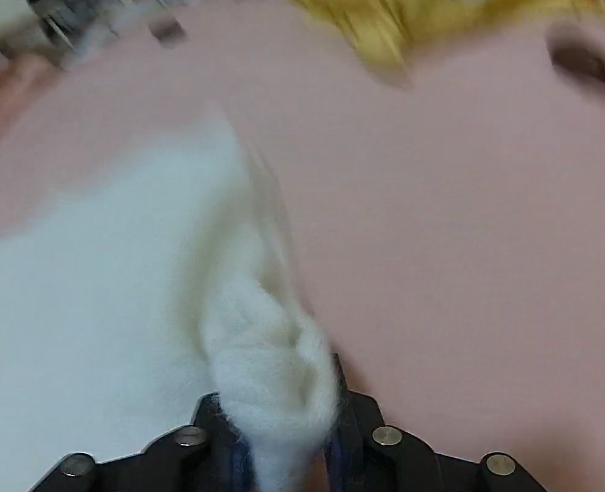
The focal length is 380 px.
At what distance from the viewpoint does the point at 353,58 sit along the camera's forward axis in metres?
0.352

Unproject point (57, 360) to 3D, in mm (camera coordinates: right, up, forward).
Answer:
(-140, -64, 175)

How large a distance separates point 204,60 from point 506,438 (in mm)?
538

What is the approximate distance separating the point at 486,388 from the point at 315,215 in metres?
0.129

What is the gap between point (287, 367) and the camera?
11.2 cm

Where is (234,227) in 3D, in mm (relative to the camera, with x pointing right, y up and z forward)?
(-38, 10, 207)

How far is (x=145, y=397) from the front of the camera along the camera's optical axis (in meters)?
0.149

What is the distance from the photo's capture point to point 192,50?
1.750 feet

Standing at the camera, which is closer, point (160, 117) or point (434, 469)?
point (434, 469)

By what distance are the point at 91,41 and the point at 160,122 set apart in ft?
3.460

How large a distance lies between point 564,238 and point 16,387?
12.55 inches

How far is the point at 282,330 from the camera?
127 mm

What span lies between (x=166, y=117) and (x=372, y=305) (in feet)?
1.040

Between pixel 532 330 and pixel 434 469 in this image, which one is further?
pixel 532 330

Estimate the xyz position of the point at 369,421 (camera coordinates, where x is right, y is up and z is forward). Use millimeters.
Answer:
(18, -46, 90)

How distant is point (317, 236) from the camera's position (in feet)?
0.657

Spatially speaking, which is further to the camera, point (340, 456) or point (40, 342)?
point (40, 342)

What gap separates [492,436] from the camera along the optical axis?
0.366ft

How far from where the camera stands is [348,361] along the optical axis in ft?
0.487

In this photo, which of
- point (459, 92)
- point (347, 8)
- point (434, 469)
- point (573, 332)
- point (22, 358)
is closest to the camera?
point (434, 469)

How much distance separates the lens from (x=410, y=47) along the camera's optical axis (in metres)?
0.334

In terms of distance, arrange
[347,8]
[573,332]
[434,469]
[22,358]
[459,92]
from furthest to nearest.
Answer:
[347,8] > [459,92] > [22,358] > [573,332] > [434,469]

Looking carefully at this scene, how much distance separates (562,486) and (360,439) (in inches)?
3.46
